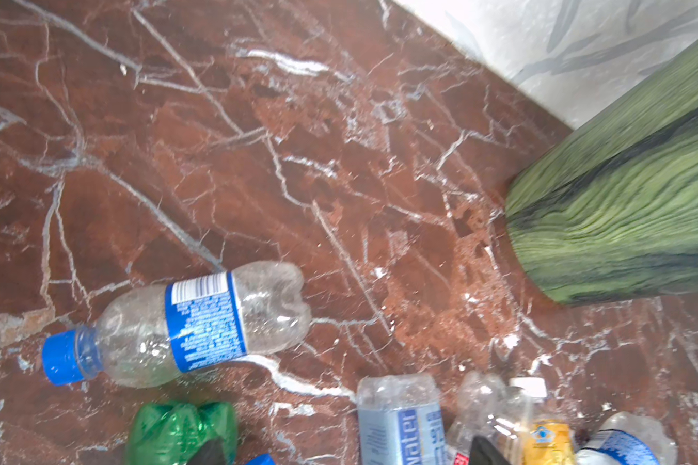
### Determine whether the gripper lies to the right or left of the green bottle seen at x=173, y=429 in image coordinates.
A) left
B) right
B)

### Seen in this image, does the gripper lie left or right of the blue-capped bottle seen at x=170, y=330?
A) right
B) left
A)

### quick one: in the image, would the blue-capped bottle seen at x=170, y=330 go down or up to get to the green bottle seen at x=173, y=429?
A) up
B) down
B)

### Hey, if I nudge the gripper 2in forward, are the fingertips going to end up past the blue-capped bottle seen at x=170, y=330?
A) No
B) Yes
A)

